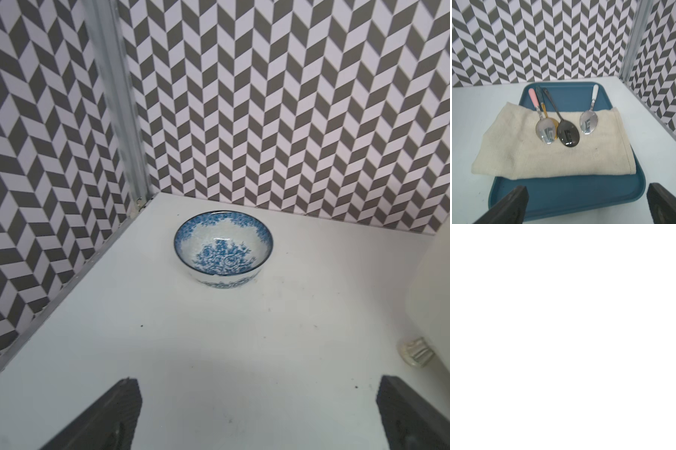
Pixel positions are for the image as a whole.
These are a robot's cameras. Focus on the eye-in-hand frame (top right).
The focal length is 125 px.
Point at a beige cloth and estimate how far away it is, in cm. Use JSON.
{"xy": [555, 154], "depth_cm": 21.0}
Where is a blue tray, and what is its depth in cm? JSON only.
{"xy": [565, 194], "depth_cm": 17.7}
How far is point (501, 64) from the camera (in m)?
0.383
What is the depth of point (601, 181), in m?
0.197
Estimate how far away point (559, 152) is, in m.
0.215
